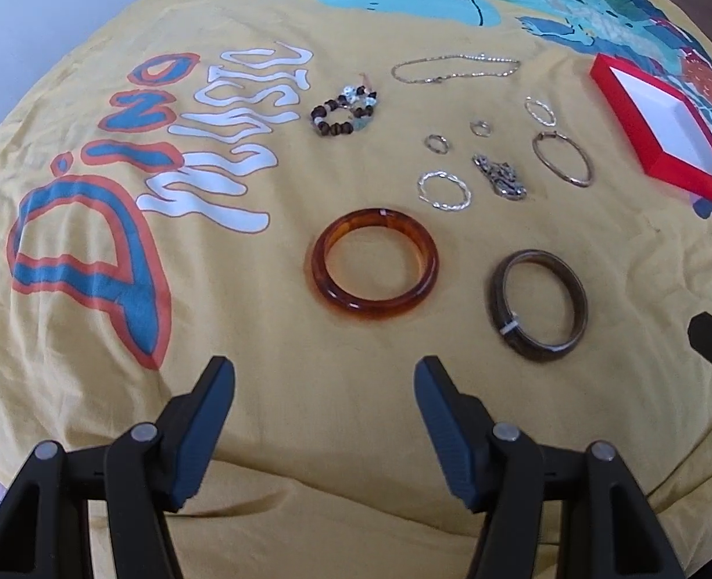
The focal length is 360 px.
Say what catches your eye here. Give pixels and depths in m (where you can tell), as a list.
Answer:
- dark brown bangle (537, 304)
- amber bangle (375, 265)
- yellow printed bedspread (40, 388): 0.169 m
- red box (665, 130)

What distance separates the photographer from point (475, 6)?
45.2cm

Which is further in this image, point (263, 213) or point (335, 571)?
point (263, 213)

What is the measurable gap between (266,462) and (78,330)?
0.147 meters

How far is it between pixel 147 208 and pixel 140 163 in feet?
0.194

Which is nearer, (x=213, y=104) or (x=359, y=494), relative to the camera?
(x=359, y=494)

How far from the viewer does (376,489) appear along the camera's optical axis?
6.37 inches

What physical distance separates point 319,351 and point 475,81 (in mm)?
329

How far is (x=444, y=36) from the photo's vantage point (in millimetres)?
372

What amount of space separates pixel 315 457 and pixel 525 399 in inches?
4.75

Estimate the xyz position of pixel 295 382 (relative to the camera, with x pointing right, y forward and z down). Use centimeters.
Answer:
(-3.1, 18.3, 4.9)

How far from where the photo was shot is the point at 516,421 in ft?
0.580

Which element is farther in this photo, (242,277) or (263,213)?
(263,213)

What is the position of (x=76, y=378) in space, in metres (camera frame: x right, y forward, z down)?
(-0.162, 0.158, 0.056)

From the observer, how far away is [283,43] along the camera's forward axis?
1.161 ft

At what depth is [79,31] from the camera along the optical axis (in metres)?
0.939

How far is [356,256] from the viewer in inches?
8.64

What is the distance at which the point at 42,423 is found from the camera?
6.24 inches
